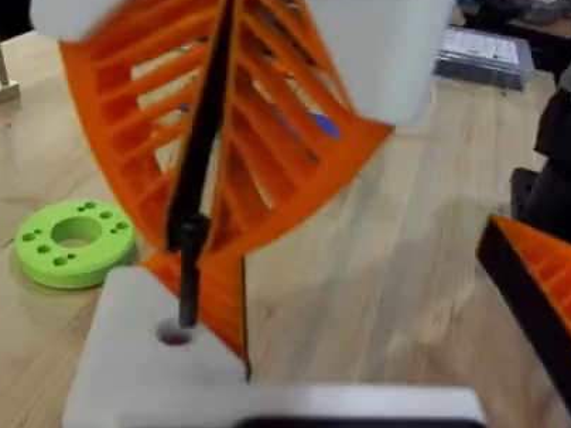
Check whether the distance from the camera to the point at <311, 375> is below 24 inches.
Yes.
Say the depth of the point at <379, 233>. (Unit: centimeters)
Around 47.1 centimeters.
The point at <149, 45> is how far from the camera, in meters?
Around 0.137 meters.
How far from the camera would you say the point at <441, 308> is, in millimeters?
Around 407 millimeters.
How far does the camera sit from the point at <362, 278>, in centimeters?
Around 42.1 centimeters.
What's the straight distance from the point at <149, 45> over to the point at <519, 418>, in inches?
Around 12.8 inches.
